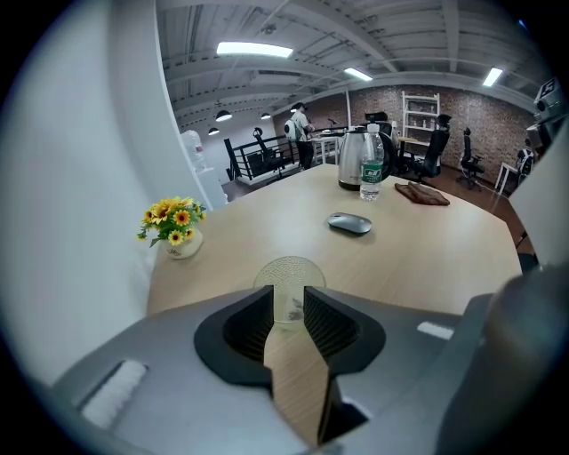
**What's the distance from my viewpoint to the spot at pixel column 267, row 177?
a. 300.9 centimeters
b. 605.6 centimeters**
a.

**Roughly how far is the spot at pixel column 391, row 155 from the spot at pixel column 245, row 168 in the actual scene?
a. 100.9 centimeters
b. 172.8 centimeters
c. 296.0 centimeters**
c.

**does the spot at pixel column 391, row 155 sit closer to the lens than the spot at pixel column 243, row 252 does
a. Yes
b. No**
b.

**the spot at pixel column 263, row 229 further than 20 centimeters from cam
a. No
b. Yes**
b.

